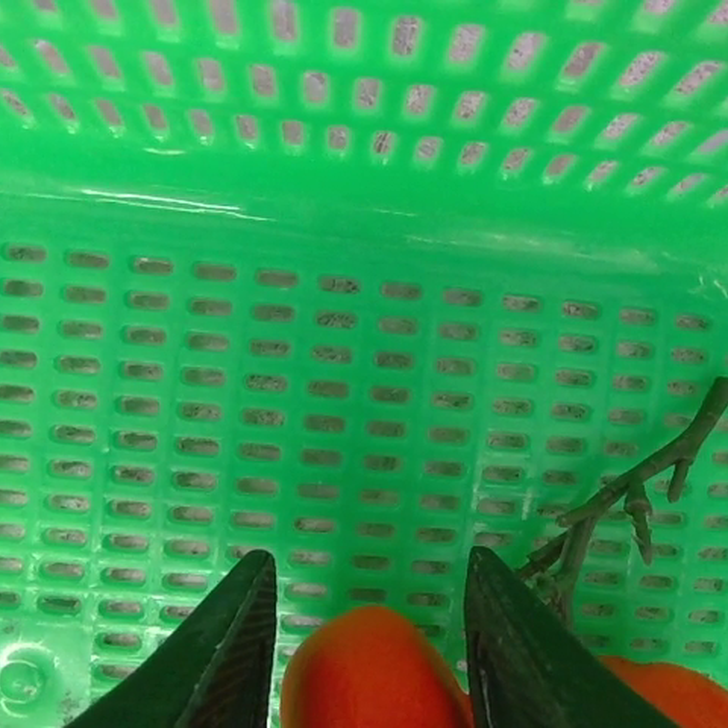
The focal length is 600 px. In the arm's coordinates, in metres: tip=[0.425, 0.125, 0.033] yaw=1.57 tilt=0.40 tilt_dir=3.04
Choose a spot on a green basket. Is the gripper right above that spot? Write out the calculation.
Green basket: pixel (322, 302)
Spot straight below the gripper: (365, 537)
Error right in the image ≈ -0.008 m
Error up in the image ≈ 0.046 m
Image right, in the arm's axes = (cos(yaw), sin(yaw)) = (cos(1.57), sin(1.57)) = (0.001, 1.000)
Image up, in the arm's axes = (-sin(yaw), cos(yaw)) = (-1.000, 0.001)
Move = error right * image right + error up * image up = -0.008 * (0.001, 1.000) + 0.046 * (-1.000, 0.001) = (-0.046, -0.008) m
Goal = tip + move = (0.425, 0.125) + (-0.046, -0.008) = (0.379, 0.117) m
Length of the move = sqrt((-0.046)^2 + (-0.008)^2) = 0.047 m
Lined up (within 0.02 m)? 0.047 >= 0.02, so no
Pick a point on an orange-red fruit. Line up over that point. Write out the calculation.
Orange-red fruit: pixel (375, 680)
Spot straight below the gripper: (365, 537)
Error right in the image ≈ 0.000 m
Error up in the image ≈ -0.011 m
Image right, in the arm's axes = (cos(yaw), sin(yaw)) = (cos(1.57), sin(1.57)) = (0.001, 1.000)
Image up, in the arm's axes = (-sin(yaw), cos(yaw)) = (-1.000, 0.001)
Move = error right * image right + error up * image up = 0.000 * (0.001, 1.000) + (-0.011) * (-1.000, 0.001) = (0.011, 0.000) m
Goal = tip + move = (0.425, 0.125) + (0.011, 0.000) = (0.436, 0.125) m
Length of the move = sqrt(0.011^2 + 0.000^2) = 0.011 m
Lined up before the move (within 0.02 m)? 0.011 < 0.02, so yes
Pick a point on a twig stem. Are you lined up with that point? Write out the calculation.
Twig stem: pixel (625, 487)
Spot straight below the gripper: (365, 537)
Error right in the image ≈ 0.052 m
Error up in the image ≈ 0.009 m
Image right, in the arm's axes = (cos(yaw), sin(yaw)) = (cos(1.57), sin(1.57)) = (0.001, 1.000)
Image up, in the arm's axes = (-sin(yaw), cos(yaw)) = (-1.000, 0.001)
Move = error right * image right + error up * image up = 0.052 * (0.001, 1.000) + 0.009 * (-1.000, 0.001) = (-0.009, 0.052) m
Goal = tip + move = (0.425, 0.125) + (-0.009, 0.052) = (0.416, 0.177) m
Length of the move = sqrt((-0.009)^2 + 0.052^2) = 0.053 m
Lined up (within 0.02 m)? 0.053 >= 0.02, so no
